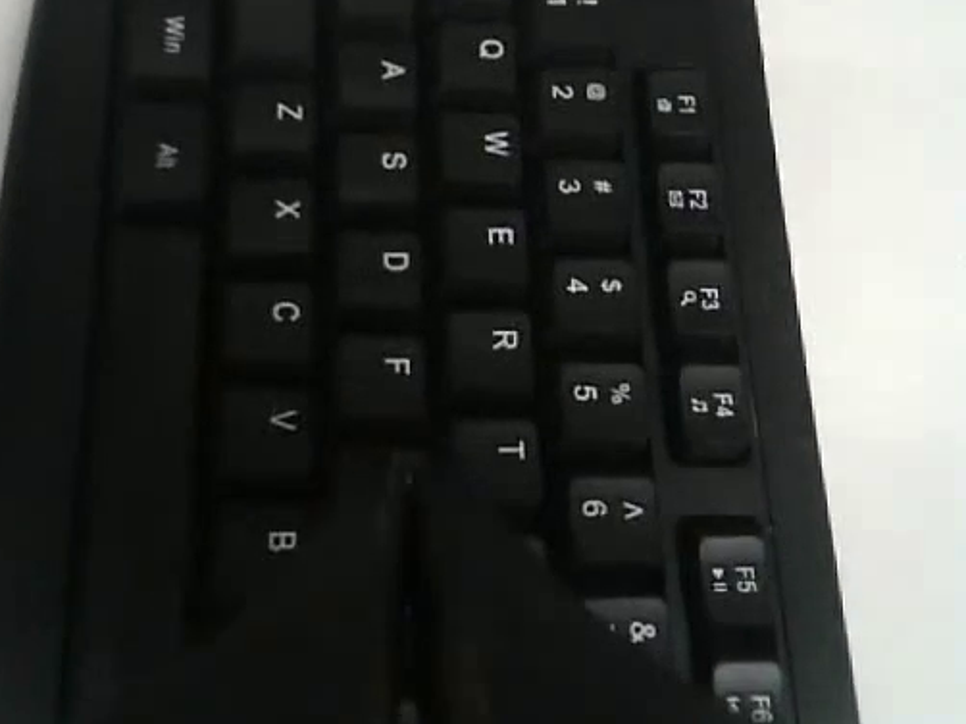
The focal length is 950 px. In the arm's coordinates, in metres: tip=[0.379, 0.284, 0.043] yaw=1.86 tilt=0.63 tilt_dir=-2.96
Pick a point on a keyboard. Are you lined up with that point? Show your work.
Keyboard: at (385, 166)
Spot straight below the gripper: (388, 569)
Error right in the picture ~ -0.001 m
Error up in the picture ~ 0.069 m
Picture right, in the arm's axes = (cos(yaw), sin(yaw)) = (cos(1.86), sin(1.86)) = (-0.285, 0.958)
Picture up, in the arm's axes = (-sin(yaw), cos(yaw)) = (-0.958, -0.285)
Move = error right * picture right + error up * picture up = -0.001 * (-0.285, 0.958) + 0.069 * (-0.958, -0.285) = (-0.066, -0.021) m
Goal = tip + move = (0.379, 0.284) + (-0.066, -0.021) = (0.313, 0.263) m
Length of the move = sqrt((-0.066)**2 + (-0.021)**2) = 0.069 m
Lined up (within 0.02 m)? 0.069 >= 0.02, so no
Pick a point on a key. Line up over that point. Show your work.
Key: at (162, 143)
Spot straight below the gripper: (388, 569)
Error right in the picture ~ -0.041 m
Error up in the picture ~ 0.073 m
Picture right, in the arm's axes = (cos(yaw), sin(yaw)) = (cos(1.86), sin(1.86)) = (-0.285, 0.958)
Picture up, in the arm's axes = (-sin(yaw), cos(yaw)) = (-0.958, -0.285)
Move = error right * picture right + error up * picture up = -0.041 * (-0.285, 0.958) + 0.073 * (-0.958, -0.285) = (-0.058, -0.060) m
Goal = tip + move = (0.379, 0.284) + (-0.058, -0.060) = (0.321, 0.224) m
Length of the move = sqrt((-0.058)**2 + (-0.060)**2) = 0.083 m
Already lined up (within 0.02 m)? 0.083 >= 0.02, so no
